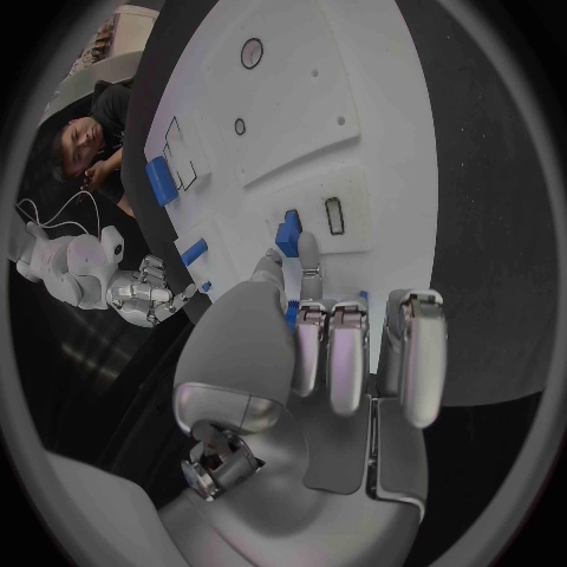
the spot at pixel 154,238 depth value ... 40.8 centimeters
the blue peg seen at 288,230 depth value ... 12.3 centimeters
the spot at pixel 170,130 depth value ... 13.0 centimeters
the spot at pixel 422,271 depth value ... 10.1 centimeters
